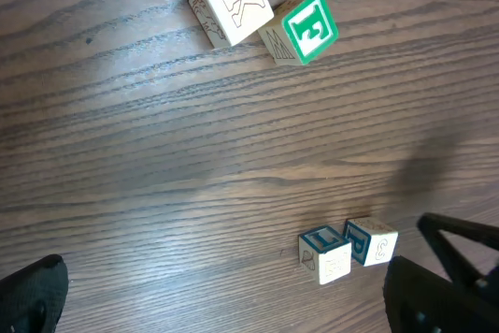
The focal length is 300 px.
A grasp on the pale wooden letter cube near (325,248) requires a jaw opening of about 4.3 cm.
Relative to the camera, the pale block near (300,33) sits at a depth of 16.8 cm.
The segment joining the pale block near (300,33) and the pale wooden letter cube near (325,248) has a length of 15.7 cm.
